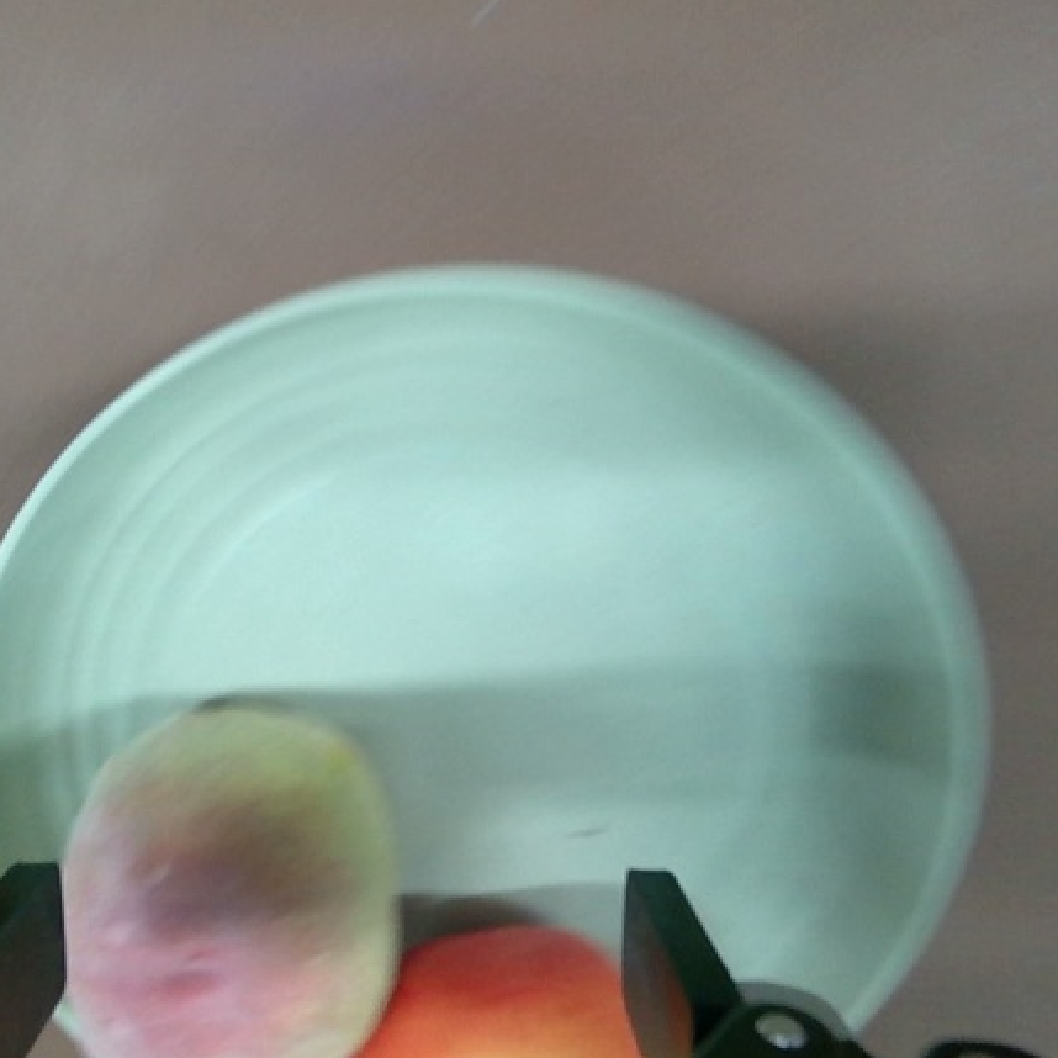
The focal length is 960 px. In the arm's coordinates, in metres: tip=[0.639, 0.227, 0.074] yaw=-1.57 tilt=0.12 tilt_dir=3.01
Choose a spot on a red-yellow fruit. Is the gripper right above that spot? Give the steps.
Red-yellow fruit: pixel (494, 1029)
Spot straight below the gripper: (373, 717)
Error right in the image ≈ 0.027 m
Error up in the image ≈ -0.050 m
Image right, in the arm's axes = (cos(yaw), sin(yaw)) = (cos(-1.57), sin(-1.57)) = (0.001, -1.000)
Image up, in the arm's axes = (-sin(yaw), cos(yaw)) = (1.000, 0.001)
Move = error right × image right + error up × image up = 0.027 × (0.001, -1.000) + (-0.050) × (1.000, 0.001) = (-0.050, -0.027) m
Goal = tip + move = (0.639, 0.227) + (-0.050, -0.027) = (0.589, 0.200) m
Length of the move = √((-0.050)² + (-0.027)²) = 0.057 m
Lined up (within 0.02 m)? 0.057 ≥ 0.02, so no
